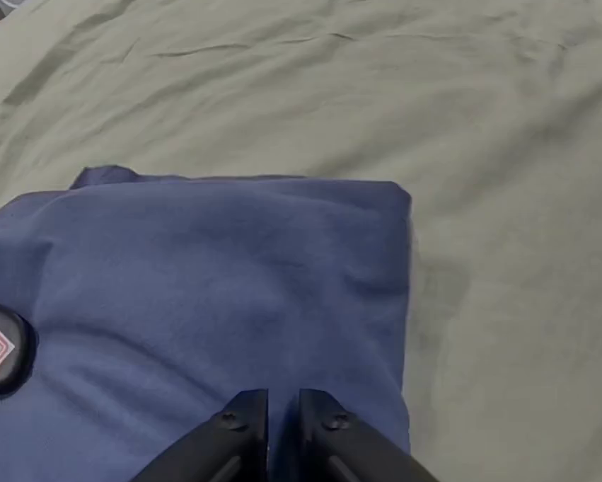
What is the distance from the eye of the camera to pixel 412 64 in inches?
8.96

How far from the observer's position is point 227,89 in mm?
248

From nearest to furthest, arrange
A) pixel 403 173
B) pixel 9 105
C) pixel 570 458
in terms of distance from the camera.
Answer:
1. pixel 570 458
2. pixel 403 173
3. pixel 9 105

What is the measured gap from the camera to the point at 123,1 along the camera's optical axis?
438mm

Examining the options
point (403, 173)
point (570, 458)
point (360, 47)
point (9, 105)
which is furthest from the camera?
point (9, 105)

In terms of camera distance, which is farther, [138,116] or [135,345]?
[138,116]

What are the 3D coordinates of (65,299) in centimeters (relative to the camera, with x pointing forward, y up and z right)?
(14.1, -2.4, -9.3)

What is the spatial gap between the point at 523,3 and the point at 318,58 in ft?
0.60

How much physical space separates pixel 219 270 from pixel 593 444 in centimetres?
14.3

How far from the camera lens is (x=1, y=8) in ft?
6.95

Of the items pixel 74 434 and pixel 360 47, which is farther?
pixel 360 47

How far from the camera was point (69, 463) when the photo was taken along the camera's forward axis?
0.361 ft

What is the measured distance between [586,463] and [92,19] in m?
0.60

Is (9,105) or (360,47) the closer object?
(360,47)

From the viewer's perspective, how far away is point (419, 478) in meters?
0.07

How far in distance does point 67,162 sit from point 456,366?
0.860 feet

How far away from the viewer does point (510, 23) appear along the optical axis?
241mm

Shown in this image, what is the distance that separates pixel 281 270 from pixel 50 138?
0.25 meters

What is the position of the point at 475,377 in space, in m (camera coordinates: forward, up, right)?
(0.125, -0.047, 0.060)

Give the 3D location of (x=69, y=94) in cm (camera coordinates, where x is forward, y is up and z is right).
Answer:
(30.9, 13.2, -20.8)

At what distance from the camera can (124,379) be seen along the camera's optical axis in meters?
0.12

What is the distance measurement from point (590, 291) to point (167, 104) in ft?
0.87

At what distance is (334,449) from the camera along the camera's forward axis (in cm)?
7.6
